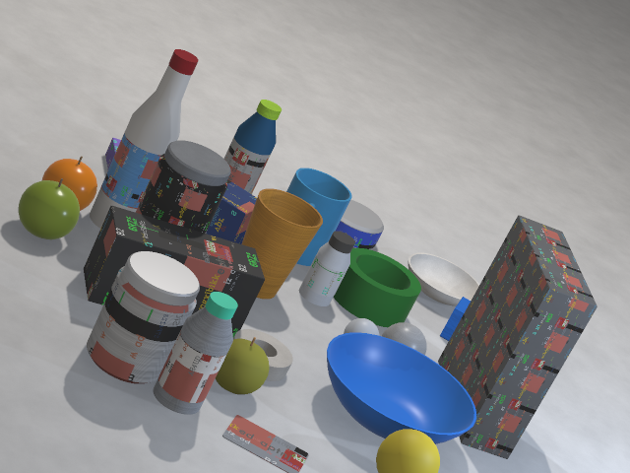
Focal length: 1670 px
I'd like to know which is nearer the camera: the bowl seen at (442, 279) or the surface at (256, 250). surface at (256, 250)
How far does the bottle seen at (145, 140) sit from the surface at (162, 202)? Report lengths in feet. 0.3
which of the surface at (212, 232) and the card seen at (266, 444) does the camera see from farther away surface at (212, 232)
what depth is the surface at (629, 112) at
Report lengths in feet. 11.4
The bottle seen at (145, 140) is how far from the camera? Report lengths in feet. 6.3
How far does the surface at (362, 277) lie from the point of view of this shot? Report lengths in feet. 6.7
